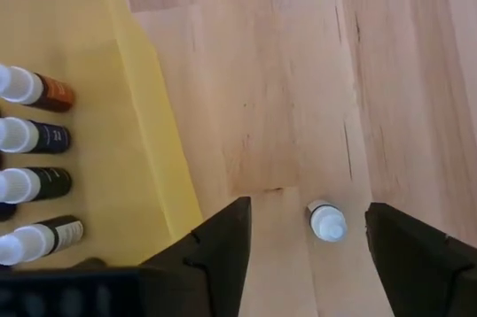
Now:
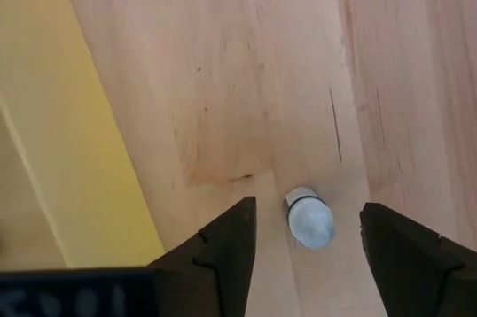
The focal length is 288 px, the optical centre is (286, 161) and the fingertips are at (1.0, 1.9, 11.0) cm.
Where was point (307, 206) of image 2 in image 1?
[326, 211]
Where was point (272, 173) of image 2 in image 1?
[297, 187]
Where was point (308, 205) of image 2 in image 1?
[327, 210]
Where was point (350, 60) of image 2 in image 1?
[360, 101]
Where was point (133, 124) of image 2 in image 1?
[193, 146]
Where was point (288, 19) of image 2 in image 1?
[313, 70]
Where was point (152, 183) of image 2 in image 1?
[205, 193]
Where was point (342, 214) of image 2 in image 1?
[352, 222]
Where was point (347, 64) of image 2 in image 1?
[357, 103]
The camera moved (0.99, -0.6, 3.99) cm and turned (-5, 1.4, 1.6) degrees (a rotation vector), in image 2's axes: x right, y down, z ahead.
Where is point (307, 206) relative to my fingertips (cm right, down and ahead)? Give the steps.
Same point in image 1: (326, 211)
Lens distortion: small
Corrected for the turn = (326, 211) rotated by (5, -1.4, -1.6) degrees = (319, 184)
Disparity in y = 184 - 206 = -22 px
Pixels from centre = 184 - 161 = 23 px
Depth = (focal length * move down - pixels from centre * move ahead) / disparity = (288 * (-0.6) - 23 * 3.99) / (-22) = (-172.8 - 91.77) / (-22) = -264.57 / (-22) = 12.0 cm
Right of the camera = (x - centre x) * depth / focal length = (307 - 286) * 12.0 / 288 = 0.9 cm
Down from the camera = (y - centre y) * depth / focal length = (206 - 161) * 12.0 / 288 = 1.9 cm
Offset = (right, down, depth) - fingertips = (0.9, 1.9, 12.0) - (1.0, 1.9, 11.0) = (-0.1, 0.0, 1.0) cm
Is that point where the fingertips would close? maybe
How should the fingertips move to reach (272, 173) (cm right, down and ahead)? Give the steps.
Same point in image 1: (297, 187)
Lens distortion: small
Corrected for the turn = (297, 187) rotated by (5, -1.4, -1.6) degrees = (290, 162)
Disparity in x = 290 - 272 = 18 px
Pixels from centre = 290 - 286 = 4 px
Depth = (focal length * move right - pixels from centre * move ahead) / disparity = (288 * 0.99 - 4 * 3.99) / 18 = (285.12 - 15.96) / 18 = 269.16 / 18 = 15.0 cm
Right of the camera = (x - centre x) * depth / focal length = (272 - 286) * 15.0 / 288 = -0.7 cm
Down from the camera = (y - centre y) * depth / focal length = (173 - 161) * 15.0 / 288 = 0.6 cm
Offset = (right, down, depth) - fingertips = (-0.7, 0.6, 15.0) - (1.0, 1.9, 11.0) = (-1.7, -1.3, 4.0) cm
Is that point where the fingertips would close? no
